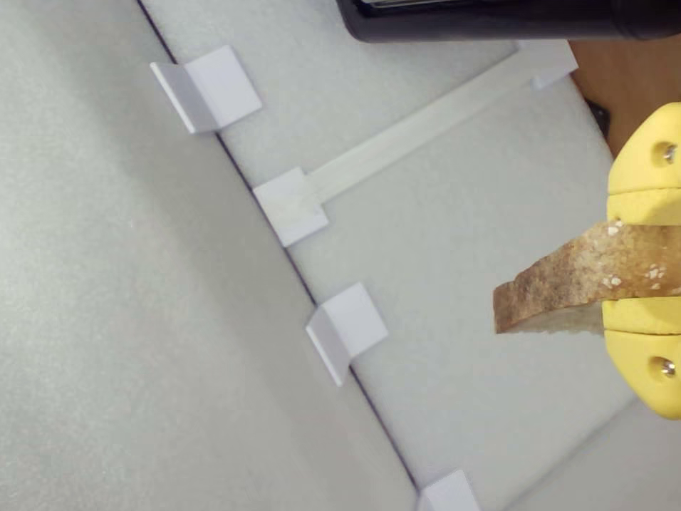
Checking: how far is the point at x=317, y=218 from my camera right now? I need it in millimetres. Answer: 586 millimeters
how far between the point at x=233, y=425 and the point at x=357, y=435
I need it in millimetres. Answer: 177 millimeters
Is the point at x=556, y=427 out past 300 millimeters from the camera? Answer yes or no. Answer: Yes
